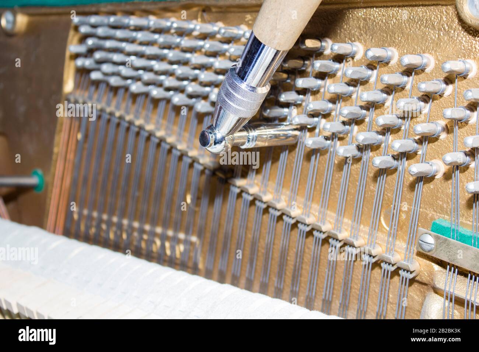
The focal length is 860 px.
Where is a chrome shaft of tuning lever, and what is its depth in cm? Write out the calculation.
Pixel: (264, 135)
Opposite edges: (226, 138), (299, 132)
Span in pixels = √((299 − 226)² + (138 − 132)²) = 73 px
Physical span ≈ 4.5 cm
Depth = focal length × physical span / span in pixels = 860 × 4.5 / 73 = 53.0 cm
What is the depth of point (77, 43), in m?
0.696
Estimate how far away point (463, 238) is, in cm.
47.7
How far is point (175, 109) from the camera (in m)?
0.630
